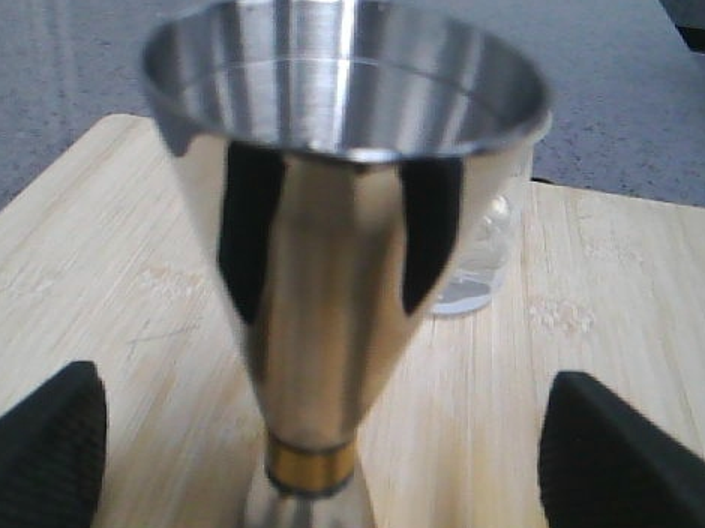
the wooden board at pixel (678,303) left-right offset from the fingertips: 11.5 cm to the right.
the jigger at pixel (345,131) distance from fingertips: 4.5 cm.
axial distance tip to the wooden board: 11.8 cm.
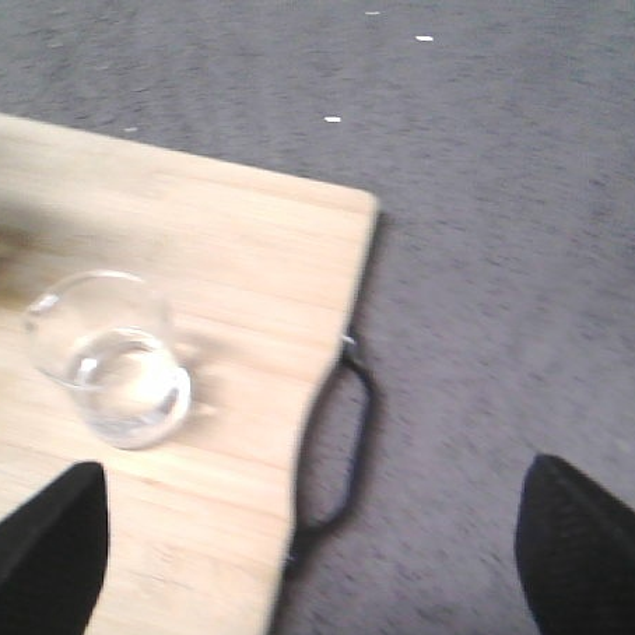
the wooden board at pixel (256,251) left-right offset from the fingertips: 3.1 cm to the left.
axial distance tip to the wooden board: 22.6 cm.
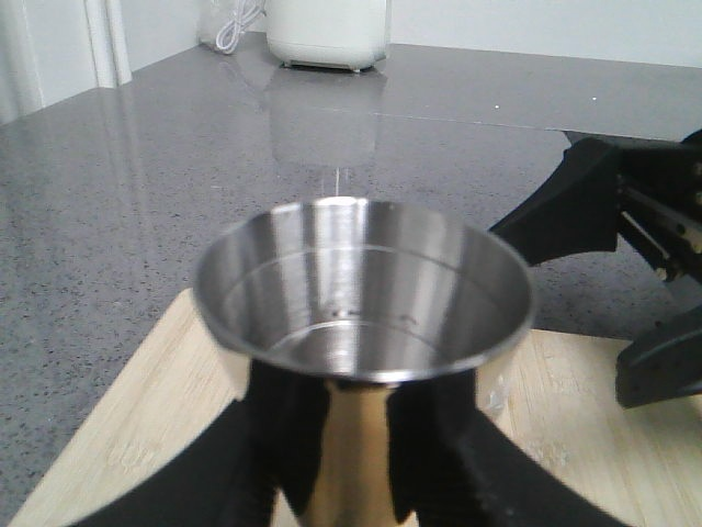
the wooden board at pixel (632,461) left-right offset from the fingertips: 11.6 cm to the right.
axial distance tip to the wooden board: 7.8 cm.
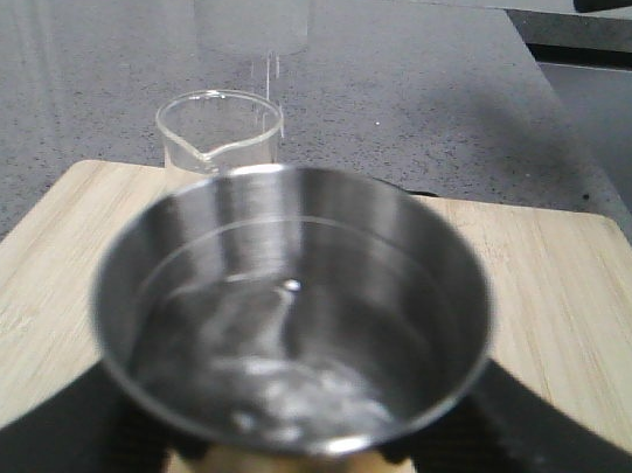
the wooden board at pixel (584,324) left-right offset from the fingertips: 11.2 cm to the right.
axial distance tip to the wooden board: 9.1 cm.
